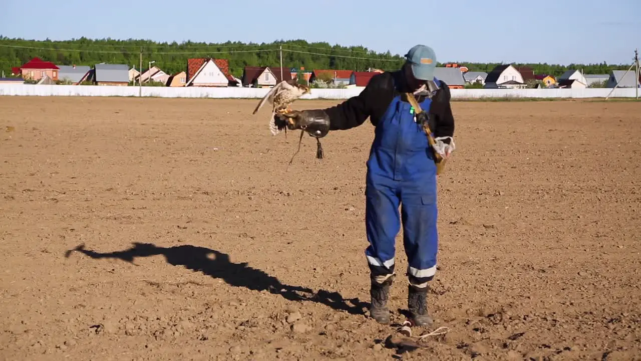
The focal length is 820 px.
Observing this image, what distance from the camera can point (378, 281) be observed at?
6.04 m

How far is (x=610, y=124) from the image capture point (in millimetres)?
24625

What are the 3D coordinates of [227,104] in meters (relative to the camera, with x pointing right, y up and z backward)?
(-4.87, 3.98, -42.50)

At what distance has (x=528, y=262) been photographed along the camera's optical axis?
7684mm

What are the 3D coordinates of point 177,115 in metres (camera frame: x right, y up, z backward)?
(-5.05, 2.31, -28.78)

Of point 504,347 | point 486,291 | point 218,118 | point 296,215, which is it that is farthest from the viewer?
point 218,118

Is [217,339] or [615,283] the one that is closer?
[217,339]

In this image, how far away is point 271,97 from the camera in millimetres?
6023

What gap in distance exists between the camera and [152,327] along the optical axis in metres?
5.91

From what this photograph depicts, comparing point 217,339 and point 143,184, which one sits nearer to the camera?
point 217,339

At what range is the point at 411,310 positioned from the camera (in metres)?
6.04

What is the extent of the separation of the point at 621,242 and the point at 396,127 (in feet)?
12.8

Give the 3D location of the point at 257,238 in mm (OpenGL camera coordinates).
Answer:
(-668, -615, -8664)

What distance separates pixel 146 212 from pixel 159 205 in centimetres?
49

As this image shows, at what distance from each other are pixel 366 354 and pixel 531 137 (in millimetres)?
15258

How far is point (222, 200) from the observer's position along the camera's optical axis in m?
10.7

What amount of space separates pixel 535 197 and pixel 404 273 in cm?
418

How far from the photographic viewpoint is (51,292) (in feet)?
22.0

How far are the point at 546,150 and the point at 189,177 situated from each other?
25.5 ft

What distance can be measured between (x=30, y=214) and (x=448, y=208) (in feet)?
16.8

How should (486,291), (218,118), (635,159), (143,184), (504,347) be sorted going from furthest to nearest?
(218,118), (635,159), (143,184), (486,291), (504,347)

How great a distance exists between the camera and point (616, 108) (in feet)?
124
